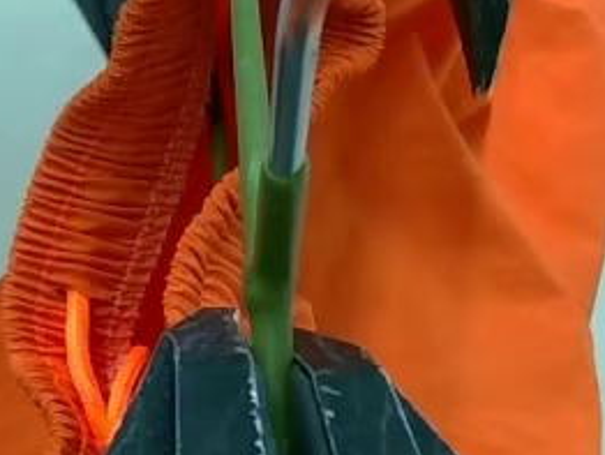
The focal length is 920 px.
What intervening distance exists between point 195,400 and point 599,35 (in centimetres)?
25.8

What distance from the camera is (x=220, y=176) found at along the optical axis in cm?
13.8

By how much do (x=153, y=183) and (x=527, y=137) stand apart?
6.50 inches

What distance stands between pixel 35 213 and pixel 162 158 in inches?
0.81

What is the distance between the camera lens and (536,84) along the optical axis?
284 mm

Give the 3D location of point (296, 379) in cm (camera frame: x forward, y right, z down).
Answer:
(7.7, -0.1, 1.3)

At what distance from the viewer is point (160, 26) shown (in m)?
0.13

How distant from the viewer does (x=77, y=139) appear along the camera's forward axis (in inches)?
5.17

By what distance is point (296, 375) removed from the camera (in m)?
0.08

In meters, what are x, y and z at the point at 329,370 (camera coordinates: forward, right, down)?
(0.078, 0.002, 0.012)

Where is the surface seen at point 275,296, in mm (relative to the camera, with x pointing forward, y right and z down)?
(86, -3, 7)

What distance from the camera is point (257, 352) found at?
0.08 meters

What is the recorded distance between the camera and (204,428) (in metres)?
0.07

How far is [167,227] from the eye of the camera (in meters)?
0.13

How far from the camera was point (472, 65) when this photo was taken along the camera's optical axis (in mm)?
187
